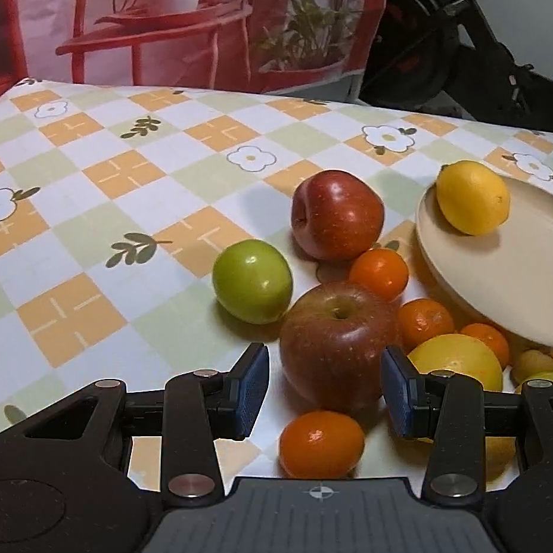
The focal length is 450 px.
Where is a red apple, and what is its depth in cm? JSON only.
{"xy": [336, 213], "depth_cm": 27.5}
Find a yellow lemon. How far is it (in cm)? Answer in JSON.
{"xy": [472, 192], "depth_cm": 32.7}
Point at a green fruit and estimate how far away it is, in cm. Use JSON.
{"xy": [249, 272], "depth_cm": 24.2}
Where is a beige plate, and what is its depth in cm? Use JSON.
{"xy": [544, 277], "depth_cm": 33.3}
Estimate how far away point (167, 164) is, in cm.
36.8
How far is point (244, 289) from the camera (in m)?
0.24
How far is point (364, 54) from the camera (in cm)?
133.3
